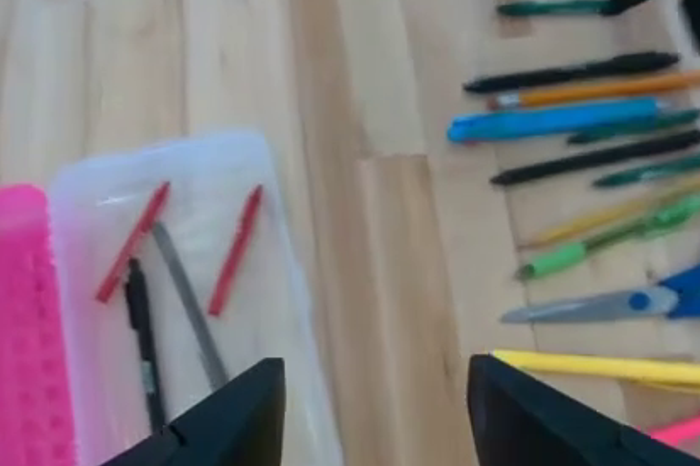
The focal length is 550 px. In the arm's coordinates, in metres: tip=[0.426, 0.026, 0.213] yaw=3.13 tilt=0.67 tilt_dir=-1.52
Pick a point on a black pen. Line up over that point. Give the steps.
Black pen: at (134, 285)
Going straight down, the gripper lands at: (367, 442)
Gap right in the picture ≈ -0.139 m
Gap up in the picture ≈ 0.092 m
Picture right, in the arm's axes = (cos(yaw), sin(yaw)) = (cos(3.13), sin(3.13)) = (-1.000, 0.012)
Picture up, in the arm's axes = (-sin(yaw), cos(yaw)) = (-0.012, -1.000)
Move = gap right × picture right + gap up × picture up = -0.139 × (-1.000, 0.012) + 0.092 × (-0.012, -1.000) = (0.138, -0.094) m
Target = tip + move = (0.426, 0.026) + (0.138, -0.094) = (0.564, -0.068) m
Distance to move = √(0.138² + (-0.094)²) = 0.167 m
Lined up before moving (within 0.02 m)? 0.167 ≥ 0.02, so no
